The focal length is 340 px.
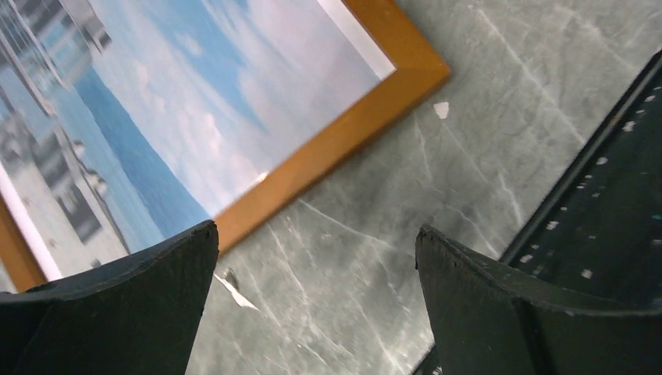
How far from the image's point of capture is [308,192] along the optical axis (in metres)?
0.22

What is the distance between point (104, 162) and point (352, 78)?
19.0cm

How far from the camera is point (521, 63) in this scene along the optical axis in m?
0.18

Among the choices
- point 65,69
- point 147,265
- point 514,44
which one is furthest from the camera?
point 65,69

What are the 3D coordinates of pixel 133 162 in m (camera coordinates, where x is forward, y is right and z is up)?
(0.238, -0.140, 0.020)

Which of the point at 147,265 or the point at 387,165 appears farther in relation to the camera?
the point at 387,165

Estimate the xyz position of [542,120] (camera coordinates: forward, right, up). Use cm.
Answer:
(18.0, 11.5, 3.7)

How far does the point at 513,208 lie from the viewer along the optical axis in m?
0.18

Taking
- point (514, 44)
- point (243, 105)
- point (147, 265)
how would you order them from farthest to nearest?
point (243, 105) → point (514, 44) → point (147, 265)

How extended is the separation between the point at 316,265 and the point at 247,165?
0.08m

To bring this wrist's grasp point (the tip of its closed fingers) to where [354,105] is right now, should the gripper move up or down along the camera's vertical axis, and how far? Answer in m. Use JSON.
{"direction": "up", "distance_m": 0.068}

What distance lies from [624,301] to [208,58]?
0.909 ft

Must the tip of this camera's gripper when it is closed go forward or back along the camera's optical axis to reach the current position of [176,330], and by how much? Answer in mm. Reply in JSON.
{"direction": "back", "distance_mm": 41}

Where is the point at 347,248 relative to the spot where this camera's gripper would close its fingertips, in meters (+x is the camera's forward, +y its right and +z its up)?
(0.061, 0.017, -0.019)

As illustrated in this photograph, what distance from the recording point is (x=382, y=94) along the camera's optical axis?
19.6 centimetres

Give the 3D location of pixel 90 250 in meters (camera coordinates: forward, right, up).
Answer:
(0.250, -0.179, -0.046)

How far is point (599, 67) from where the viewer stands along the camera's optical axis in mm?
173

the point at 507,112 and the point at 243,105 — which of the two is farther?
the point at 243,105

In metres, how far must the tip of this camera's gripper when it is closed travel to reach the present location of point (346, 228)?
0.06

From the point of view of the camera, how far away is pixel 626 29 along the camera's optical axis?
17.0 cm

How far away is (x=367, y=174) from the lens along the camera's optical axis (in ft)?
0.68

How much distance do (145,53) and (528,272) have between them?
282 mm

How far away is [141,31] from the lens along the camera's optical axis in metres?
0.24

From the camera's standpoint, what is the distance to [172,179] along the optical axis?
230 mm

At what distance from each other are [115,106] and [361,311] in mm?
224

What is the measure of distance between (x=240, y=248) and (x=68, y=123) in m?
0.17
